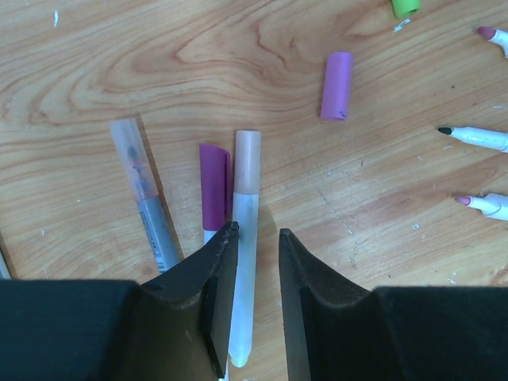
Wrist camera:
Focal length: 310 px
The approach-axis offset between the TCP and the purple cap located at (339, 65) is 5.7 centimetres.
To center on the white pen located at (477, 136), the arm must translate right.
Aligning the TCP with the purple cap located at (339, 65) requires a shift to the right.
Projected onto the approach axis, the distance from the fingertips to the white pen located at (477, 136) comes to 4.1 centimetres.
